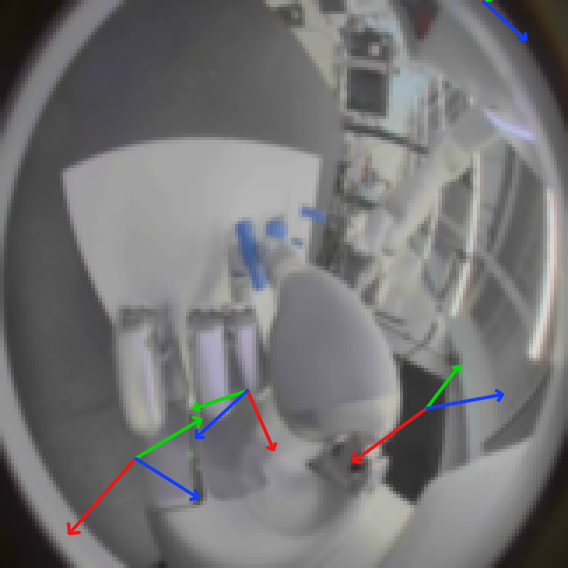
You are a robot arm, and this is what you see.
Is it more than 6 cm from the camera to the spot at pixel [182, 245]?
yes
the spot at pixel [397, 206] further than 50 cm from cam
no
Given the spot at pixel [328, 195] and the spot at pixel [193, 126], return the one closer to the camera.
The spot at pixel [193, 126], by the look of it.
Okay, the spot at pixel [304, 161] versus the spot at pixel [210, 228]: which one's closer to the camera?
The spot at pixel [210, 228], I think.
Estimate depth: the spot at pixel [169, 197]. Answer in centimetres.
Roughly 8.3 cm.
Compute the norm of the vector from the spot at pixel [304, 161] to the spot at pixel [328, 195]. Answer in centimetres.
I'd say 27.5 cm.
